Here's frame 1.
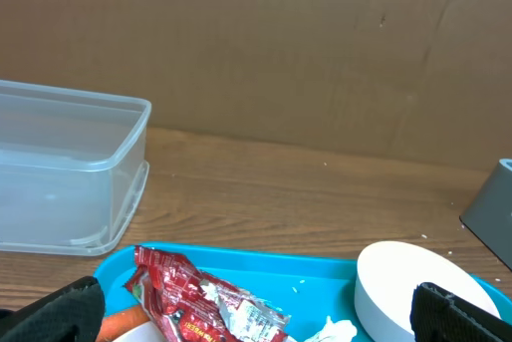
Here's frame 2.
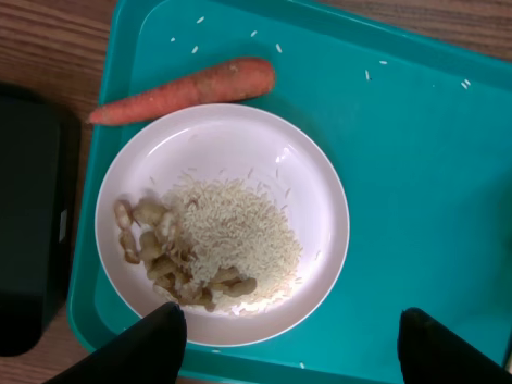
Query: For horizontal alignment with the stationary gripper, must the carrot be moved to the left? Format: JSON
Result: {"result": false}
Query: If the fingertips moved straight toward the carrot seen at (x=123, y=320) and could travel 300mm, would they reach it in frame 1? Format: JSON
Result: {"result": true}
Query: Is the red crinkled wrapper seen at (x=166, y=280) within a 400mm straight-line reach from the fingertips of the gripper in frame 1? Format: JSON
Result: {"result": true}
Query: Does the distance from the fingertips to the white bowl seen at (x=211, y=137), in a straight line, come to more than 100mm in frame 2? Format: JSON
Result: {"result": true}
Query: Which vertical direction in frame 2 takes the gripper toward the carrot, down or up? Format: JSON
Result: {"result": "up"}
